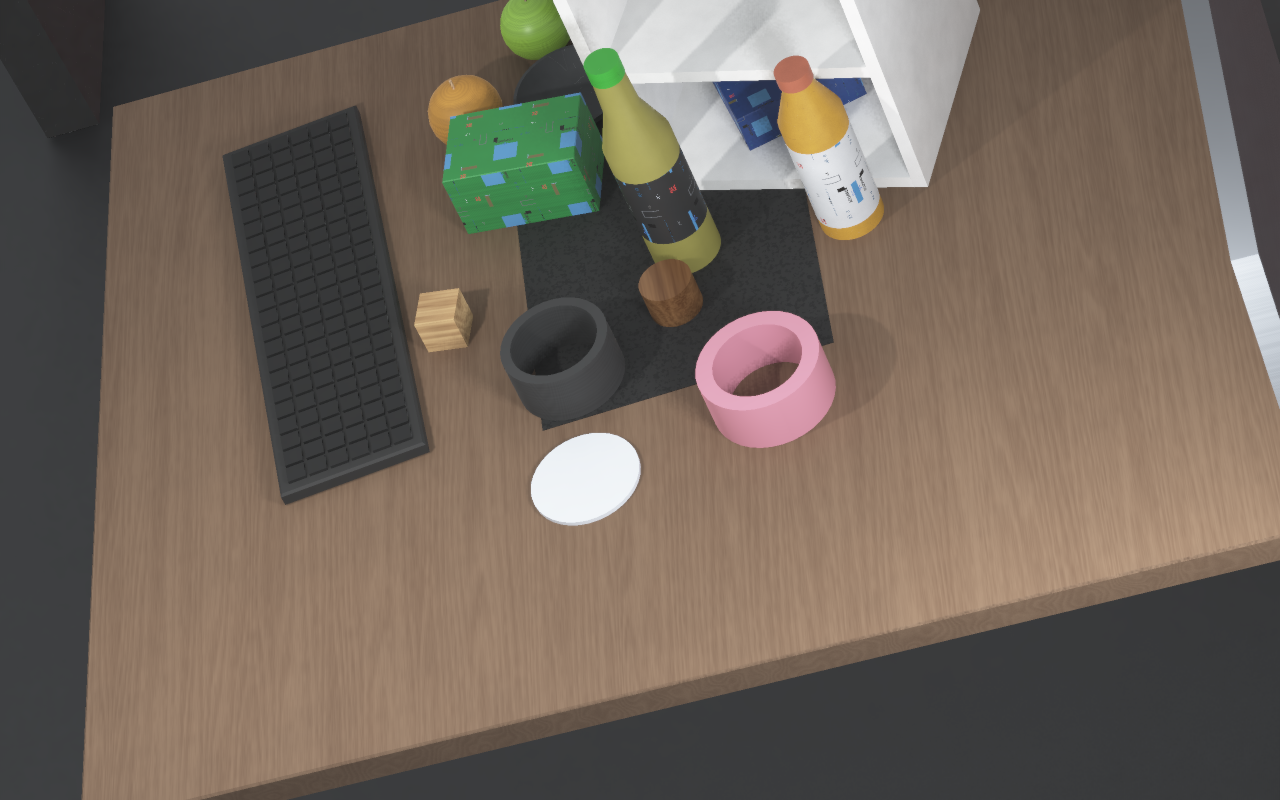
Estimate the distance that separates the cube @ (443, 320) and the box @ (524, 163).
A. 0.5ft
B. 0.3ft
A. 0.5ft
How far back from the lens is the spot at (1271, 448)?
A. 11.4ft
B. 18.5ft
A. 11.4ft
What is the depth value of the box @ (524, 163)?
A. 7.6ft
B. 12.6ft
B. 12.6ft
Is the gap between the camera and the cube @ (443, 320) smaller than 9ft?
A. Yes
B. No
B. No
